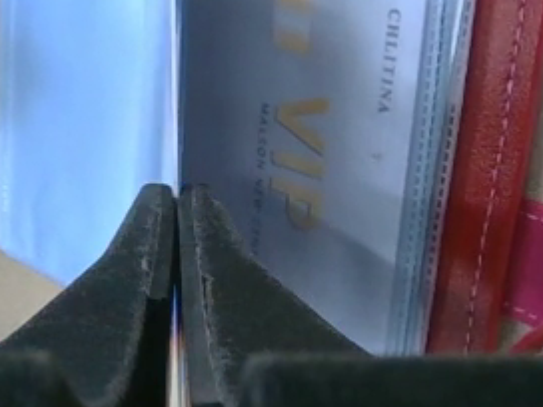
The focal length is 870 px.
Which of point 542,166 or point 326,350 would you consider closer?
point 326,350

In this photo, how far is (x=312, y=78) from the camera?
158mm

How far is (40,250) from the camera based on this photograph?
0.23 metres

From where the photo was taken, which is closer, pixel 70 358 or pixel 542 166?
pixel 70 358

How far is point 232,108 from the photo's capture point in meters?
0.17

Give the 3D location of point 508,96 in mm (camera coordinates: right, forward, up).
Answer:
(37, 142, 17)

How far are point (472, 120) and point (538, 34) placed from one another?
17 millimetres

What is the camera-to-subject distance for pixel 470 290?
0.15 metres

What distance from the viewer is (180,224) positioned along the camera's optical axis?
123 mm

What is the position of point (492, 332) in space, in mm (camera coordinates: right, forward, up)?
(36, 153, -21)

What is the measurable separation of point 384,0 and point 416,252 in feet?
0.14

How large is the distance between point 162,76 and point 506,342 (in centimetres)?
8.6

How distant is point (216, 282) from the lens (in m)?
0.10

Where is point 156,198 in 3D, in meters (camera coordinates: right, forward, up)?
(-0.018, 0.133, 0.001)

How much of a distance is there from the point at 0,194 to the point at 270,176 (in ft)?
0.34

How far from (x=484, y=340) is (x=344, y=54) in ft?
0.18

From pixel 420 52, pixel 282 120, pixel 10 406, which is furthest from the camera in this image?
pixel 282 120

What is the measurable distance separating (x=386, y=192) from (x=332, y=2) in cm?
3.4

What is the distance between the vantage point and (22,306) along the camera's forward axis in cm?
26.6

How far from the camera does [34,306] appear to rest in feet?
0.86

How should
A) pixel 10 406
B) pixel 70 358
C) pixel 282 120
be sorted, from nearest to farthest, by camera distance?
pixel 10 406, pixel 70 358, pixel 282 120

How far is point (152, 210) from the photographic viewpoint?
0.413 ft
